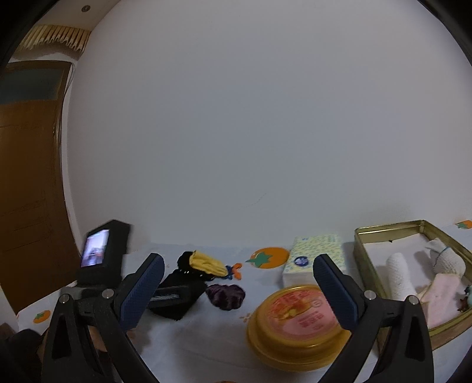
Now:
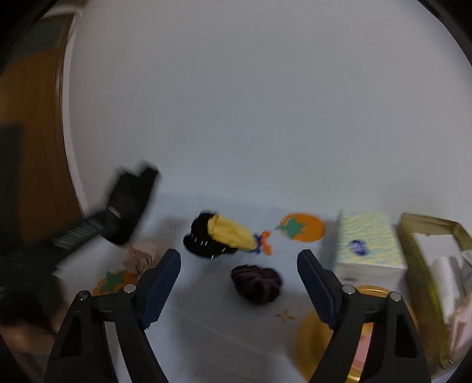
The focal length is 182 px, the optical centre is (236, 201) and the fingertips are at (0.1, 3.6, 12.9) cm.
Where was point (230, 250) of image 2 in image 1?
[207, 277]
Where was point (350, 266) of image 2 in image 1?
[293, 275]
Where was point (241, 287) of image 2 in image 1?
[212, 299]
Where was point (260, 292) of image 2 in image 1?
[224, 300]
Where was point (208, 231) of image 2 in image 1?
[189, 263]
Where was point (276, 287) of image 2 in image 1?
[239, 297]
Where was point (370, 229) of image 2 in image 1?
[317, 246]
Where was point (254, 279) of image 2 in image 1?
[219, 290]
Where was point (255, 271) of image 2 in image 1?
[222, 287]
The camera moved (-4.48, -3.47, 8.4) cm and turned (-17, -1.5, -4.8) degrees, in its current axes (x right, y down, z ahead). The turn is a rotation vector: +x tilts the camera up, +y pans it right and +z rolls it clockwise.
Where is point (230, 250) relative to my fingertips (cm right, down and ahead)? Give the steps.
Match in image 1: (207, 277)
Lens distortion: too large to triangulate
Estimated depth ≈ 26.8 cm
Right of the camera ≈ -1.0 cm
Down from the camera ≈ 7.4 cm
Offset = (right, down, depth) − fingertips = (-1.0, 7.4, 26.8) − (0.1, 3.6, 12.9) = (-1.1, 3.8, 13.9) cm
Between the fingers? no
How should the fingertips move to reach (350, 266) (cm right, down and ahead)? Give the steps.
Match in image 1: (293, 275)
Lens distortion: too large to triangulate
Estimated depth ≈ 16.0 cm
Right of the camera ≈ 12.3 cm
Down from the camera ≈ 7.0 cm
Offset = (right, down, depth) − fingertips = (12.3, 7.0, 16.0) − (0.1, 3.6, 12.9) = (12.2, 3.4, 3.1) cm
Between the fingers? no
